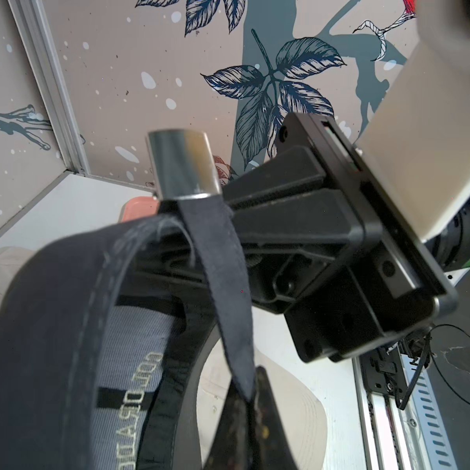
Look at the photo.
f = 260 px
Q1. Camera view: the dark strap seen at column 205, row 214 left or right of the gripper?
A1. Left

Q2. Gripper frame: the dark strap seen at column 205, row 214's up/down offset from the tool axis? Roughly is fine. Don't use digits.
A2. Up six centimetres

Q3. how far do I still have to push forward to be even with the dark strap seen at column 205, row 214
Roughly is fine. Don't use digits.
A3. One centimetre

